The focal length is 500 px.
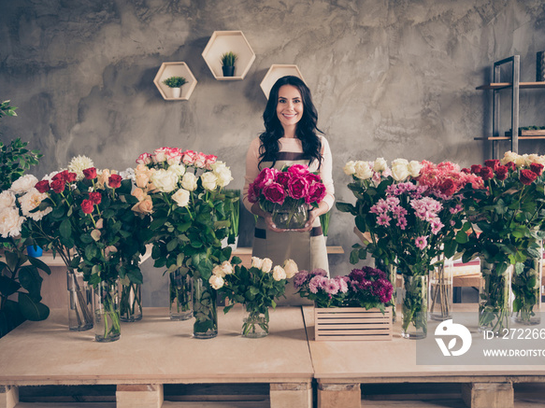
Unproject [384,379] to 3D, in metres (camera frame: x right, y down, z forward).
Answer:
(0.29, 0.45, 1.30)

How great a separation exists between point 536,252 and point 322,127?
2821mm

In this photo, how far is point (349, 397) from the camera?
4.27 ft

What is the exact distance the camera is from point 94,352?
146 cm

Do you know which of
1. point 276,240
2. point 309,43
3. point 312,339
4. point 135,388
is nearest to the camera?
point 135,388

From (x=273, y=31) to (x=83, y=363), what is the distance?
335cm

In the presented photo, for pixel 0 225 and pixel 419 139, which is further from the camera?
pixel 419 139

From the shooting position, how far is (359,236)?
3.94m

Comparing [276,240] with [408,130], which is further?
[408,130]

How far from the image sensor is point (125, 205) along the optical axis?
4.88 ft

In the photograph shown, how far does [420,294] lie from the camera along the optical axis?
154cm

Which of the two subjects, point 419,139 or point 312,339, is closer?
point 312,339

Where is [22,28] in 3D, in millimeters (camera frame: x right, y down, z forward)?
(-2073, -1460, 4160)

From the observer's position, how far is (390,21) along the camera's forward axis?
162 inches

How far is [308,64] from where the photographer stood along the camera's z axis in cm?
415

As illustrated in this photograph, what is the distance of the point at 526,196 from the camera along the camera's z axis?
4.91 ft

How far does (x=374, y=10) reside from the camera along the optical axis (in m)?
4.10

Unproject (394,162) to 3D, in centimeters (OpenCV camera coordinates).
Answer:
(39, -13, 159)

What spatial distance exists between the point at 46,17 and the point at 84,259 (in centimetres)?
344

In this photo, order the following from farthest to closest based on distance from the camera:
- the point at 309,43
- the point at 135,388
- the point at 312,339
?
the point at 309,43 → the point at 312,339 → the point at 135,388

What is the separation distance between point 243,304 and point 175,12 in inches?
130

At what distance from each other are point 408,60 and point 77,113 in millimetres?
2800

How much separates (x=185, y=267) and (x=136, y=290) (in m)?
0.31
